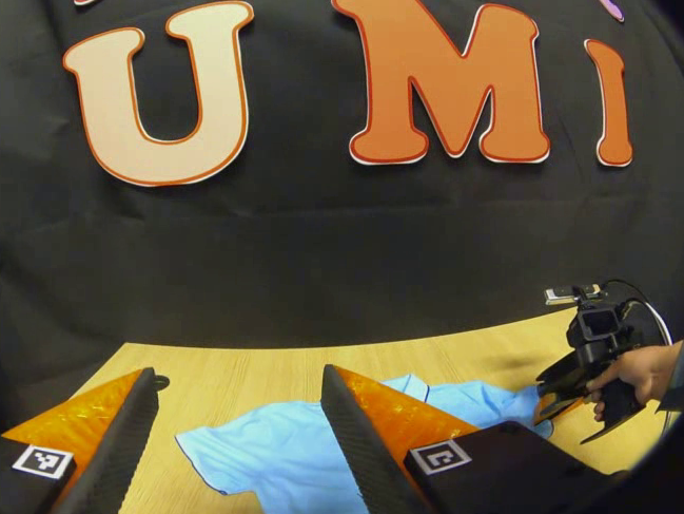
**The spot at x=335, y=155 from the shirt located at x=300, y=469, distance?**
distance from the spot at x=335, y=155 to the shirt located at x=300, y=469 is roughly 19.2 inches

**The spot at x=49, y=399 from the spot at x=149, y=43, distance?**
distance from the spot at x=49, y=399 to the spot at x=149, y=43 is roughly 33.9 inches

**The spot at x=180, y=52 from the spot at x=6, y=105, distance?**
distance from the spot at x=180, y=52 to the spot at x=6, y=105 is roughly 15.2 inches

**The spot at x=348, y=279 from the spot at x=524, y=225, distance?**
distance from the spot at x=348, y=279 to the spot at x=524, y=225 is roughly 13.8 inches

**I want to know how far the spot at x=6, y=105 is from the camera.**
Along the camera's viewing axis, the spot at x=6, y=105 is 12.9 inches out.

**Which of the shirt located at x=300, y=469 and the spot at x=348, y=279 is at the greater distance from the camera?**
Between the shirt located at x=300, y=469 and the spot at x=348, y=279, the more distant from the lens is the spot at x=348, y=279.

